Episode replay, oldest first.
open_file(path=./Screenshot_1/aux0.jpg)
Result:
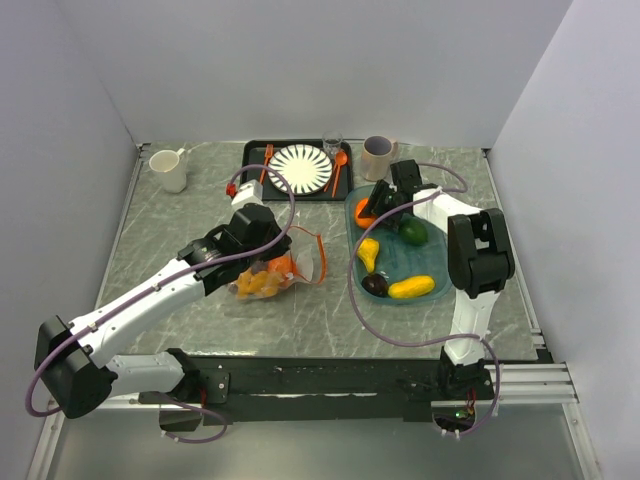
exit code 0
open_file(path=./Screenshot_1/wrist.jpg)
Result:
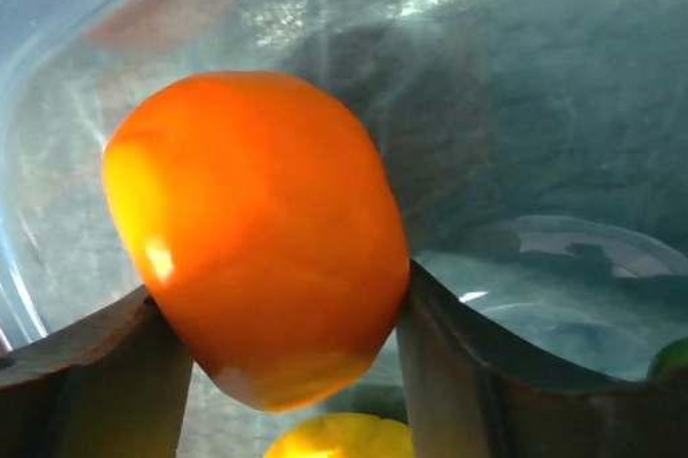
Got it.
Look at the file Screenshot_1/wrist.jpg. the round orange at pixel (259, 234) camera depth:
9.6 centimetres
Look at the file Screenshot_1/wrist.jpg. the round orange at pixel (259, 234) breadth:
5.5 centimetres
